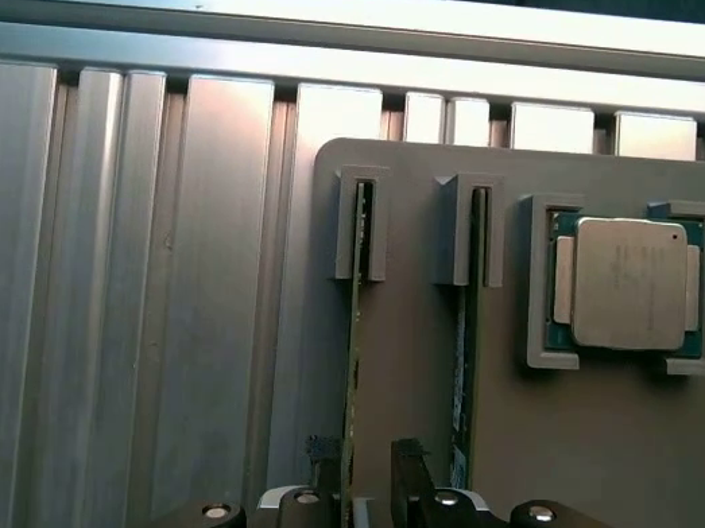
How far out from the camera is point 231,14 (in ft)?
0.63

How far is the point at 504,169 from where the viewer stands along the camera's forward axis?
0.19 metres

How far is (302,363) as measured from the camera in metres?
0.19

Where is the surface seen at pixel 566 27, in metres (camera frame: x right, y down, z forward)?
(0.082, -0.090, 0.200)

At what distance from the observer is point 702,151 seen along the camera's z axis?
0.20 meters

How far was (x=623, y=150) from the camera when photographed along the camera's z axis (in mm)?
198

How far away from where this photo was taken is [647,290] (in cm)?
17.5

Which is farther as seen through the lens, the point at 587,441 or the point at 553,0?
the point at 553,0

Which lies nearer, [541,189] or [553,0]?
[541,189]

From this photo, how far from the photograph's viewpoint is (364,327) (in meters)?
0.18

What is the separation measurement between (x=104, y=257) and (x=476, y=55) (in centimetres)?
15.7

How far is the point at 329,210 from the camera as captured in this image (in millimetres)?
187

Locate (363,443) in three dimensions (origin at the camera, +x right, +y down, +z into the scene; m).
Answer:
(0.004, 0.061, 0.183)

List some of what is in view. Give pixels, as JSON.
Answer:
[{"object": "ram", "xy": [355, 323]}]

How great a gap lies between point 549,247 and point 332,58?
103 mm

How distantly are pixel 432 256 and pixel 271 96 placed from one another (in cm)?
8.3

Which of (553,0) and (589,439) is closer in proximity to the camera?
(589,439)

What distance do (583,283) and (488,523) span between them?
0.10 m
